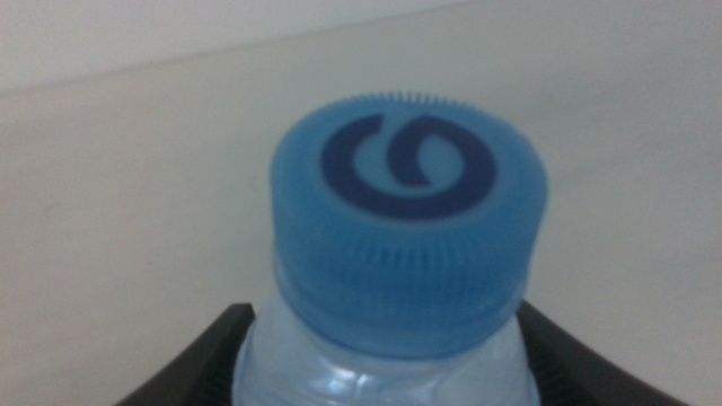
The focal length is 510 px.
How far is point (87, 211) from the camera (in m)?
0.309
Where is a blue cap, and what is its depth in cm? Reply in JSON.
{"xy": [410, 179], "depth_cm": 39.1}
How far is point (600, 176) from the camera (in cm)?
34.6
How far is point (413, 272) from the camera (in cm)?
33.1
